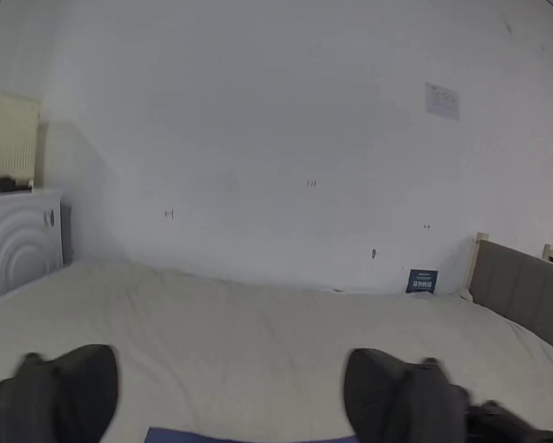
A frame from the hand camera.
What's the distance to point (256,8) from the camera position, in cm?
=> about 103.0 cm
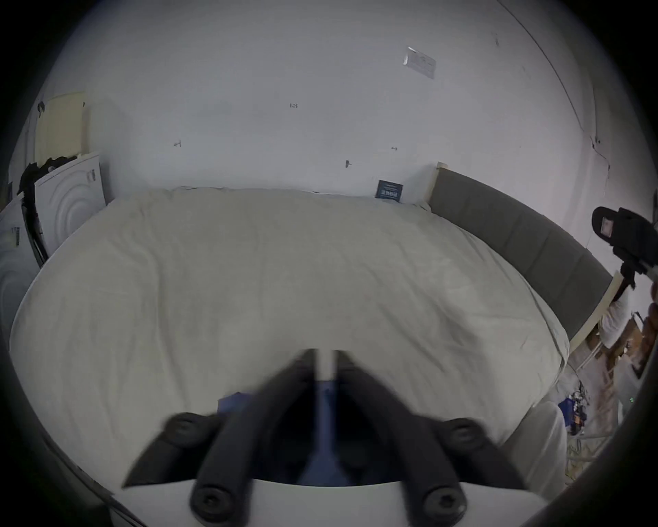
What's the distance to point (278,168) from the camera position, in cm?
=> about 95.3 cm
